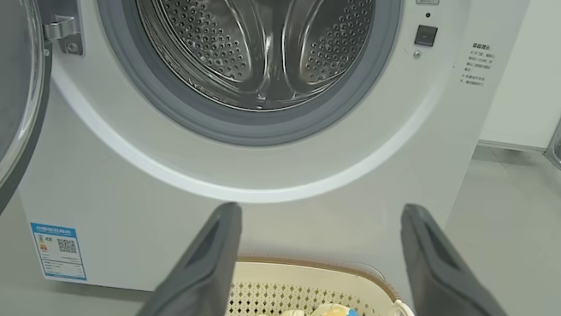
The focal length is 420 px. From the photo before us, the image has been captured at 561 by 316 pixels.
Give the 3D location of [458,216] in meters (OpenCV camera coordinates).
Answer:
(0.436, 0.144, 0.995)

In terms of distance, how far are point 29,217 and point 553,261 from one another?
1.003m

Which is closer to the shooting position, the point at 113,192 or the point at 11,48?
the point at 11,48

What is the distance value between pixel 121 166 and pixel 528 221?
95.4cm

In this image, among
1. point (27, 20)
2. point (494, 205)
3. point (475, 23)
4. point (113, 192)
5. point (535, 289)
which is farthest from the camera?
point (494, 205)

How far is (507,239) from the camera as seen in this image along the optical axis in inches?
36.87

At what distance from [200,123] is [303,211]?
0.586ft

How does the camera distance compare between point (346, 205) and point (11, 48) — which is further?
point (346, 205)

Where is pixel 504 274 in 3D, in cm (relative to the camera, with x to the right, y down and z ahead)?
(46.2, 24.2, 83.1)

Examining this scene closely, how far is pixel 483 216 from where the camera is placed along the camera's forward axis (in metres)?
1.009

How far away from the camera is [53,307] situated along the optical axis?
66.7 centimetres

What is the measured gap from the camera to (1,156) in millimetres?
343

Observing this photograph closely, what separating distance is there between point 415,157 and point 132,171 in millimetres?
362

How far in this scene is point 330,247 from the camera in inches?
23.62

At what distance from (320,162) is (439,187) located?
159 millimetres

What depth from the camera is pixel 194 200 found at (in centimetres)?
57.7

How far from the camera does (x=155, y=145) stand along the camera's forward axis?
0.560 m

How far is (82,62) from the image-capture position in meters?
0.507

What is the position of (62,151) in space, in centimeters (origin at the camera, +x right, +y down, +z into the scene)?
(-27.4, -0.8, 55.4)

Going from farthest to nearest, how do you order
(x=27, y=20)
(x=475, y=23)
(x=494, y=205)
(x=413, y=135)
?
(x=494, y=205)
(x=413, y=135)
(x=475, y=23)
(x=27, y=20)

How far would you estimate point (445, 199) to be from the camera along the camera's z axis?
0.542 meters

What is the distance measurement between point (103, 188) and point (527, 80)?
1.122 meters

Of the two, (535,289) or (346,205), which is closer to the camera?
(346,205)
